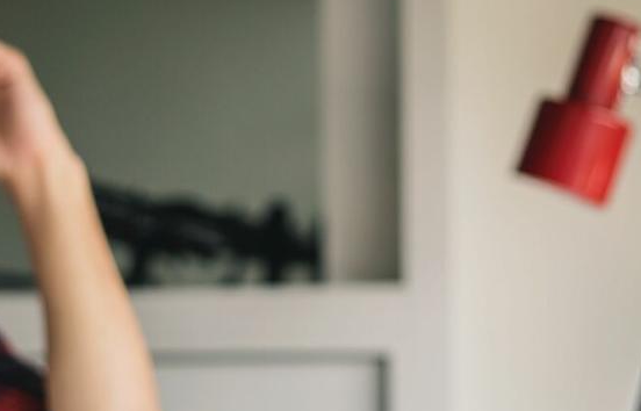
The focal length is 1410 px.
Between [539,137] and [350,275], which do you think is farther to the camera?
[350,275]

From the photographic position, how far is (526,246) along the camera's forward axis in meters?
1.88

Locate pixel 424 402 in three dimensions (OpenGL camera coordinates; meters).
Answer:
(0.14, -0.26, -1.84)

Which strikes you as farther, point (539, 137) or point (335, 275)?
point (335, 275)

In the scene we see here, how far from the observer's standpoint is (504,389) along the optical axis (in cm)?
188

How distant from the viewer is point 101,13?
2.07 meters

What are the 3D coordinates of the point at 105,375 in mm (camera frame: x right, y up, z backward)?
(-246, -194, -1599)

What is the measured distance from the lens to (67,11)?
2.08 metres

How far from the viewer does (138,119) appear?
2.04 meters

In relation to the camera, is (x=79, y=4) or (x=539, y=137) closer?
(x=539, y=137)

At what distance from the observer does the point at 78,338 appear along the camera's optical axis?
160 centimetres

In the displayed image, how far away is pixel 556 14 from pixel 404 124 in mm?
255

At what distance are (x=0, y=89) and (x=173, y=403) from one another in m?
0.50

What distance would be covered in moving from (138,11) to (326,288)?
0.50 metres

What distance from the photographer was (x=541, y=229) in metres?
1.88

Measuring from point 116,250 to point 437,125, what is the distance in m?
0.50

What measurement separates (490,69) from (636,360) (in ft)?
1.42

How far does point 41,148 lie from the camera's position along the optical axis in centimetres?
167

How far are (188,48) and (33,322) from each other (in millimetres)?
449

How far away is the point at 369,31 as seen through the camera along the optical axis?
6.50 feet

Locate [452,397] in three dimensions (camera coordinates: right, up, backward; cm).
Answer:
(17, -25, -184)
